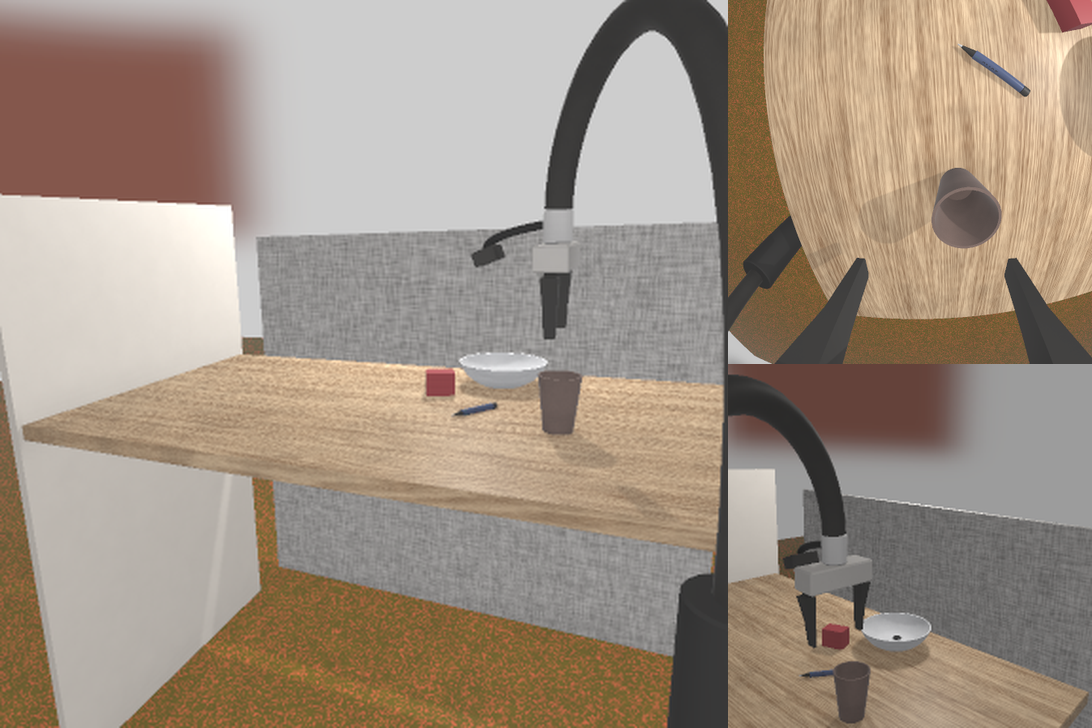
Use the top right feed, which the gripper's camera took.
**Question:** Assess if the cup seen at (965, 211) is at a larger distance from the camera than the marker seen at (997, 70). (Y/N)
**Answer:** Y.

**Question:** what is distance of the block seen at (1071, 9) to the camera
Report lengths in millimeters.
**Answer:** 150 millimeters.

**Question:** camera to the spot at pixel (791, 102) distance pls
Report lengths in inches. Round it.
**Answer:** 11 inches.

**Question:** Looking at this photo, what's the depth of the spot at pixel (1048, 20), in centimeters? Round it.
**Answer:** 19 centimeters.

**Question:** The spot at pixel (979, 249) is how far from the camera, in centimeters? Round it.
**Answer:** 33 centimeters.

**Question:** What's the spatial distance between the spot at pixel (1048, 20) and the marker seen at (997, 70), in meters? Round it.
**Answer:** 0.12 meters.

